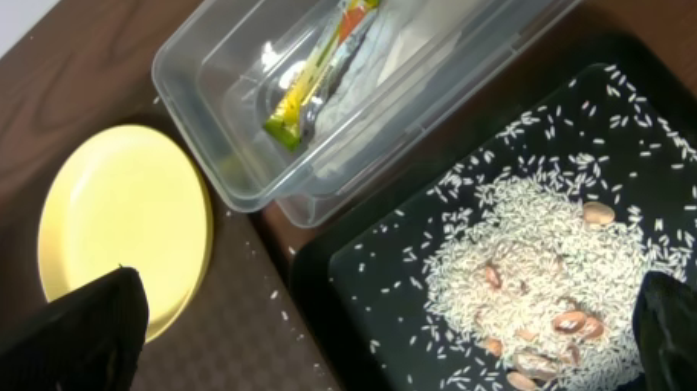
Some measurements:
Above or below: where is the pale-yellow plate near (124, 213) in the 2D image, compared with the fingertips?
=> above
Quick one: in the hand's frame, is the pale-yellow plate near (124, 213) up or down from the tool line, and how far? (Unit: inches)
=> down by 6.9 inches
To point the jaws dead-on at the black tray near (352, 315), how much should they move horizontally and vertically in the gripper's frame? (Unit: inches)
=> left by 0.9 inches; down by 7.7 inches
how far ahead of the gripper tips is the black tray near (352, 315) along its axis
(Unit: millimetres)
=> 197 millimetres
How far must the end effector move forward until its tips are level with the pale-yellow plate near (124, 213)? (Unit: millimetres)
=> 295 millimetres
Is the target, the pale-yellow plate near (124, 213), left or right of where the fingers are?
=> left
